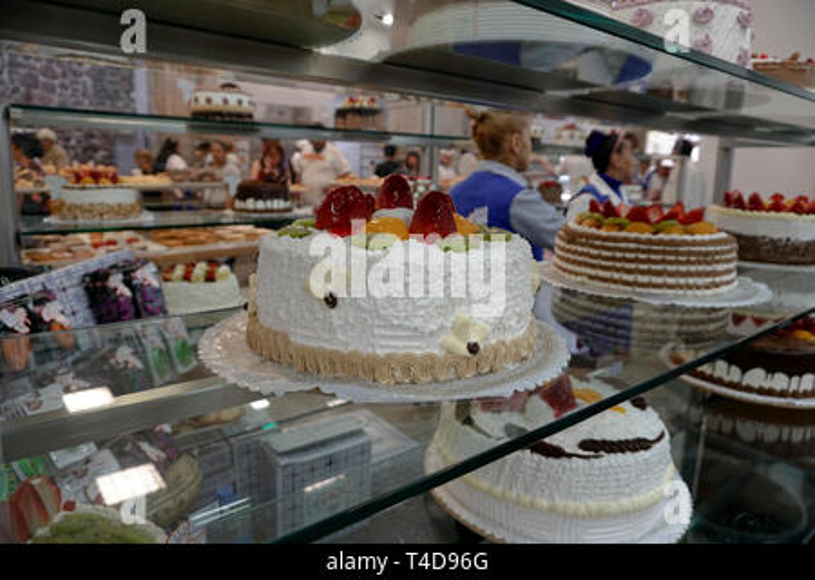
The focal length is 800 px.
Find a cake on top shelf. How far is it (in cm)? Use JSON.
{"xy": [392, 292], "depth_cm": 66.4}
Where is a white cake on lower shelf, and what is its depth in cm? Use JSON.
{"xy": [560, 468], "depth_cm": 85.7}
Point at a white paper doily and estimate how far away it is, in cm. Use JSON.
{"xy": [285, 377], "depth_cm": 65.7}
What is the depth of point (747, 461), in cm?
117.3
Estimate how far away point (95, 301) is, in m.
0.86
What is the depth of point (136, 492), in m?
0.53
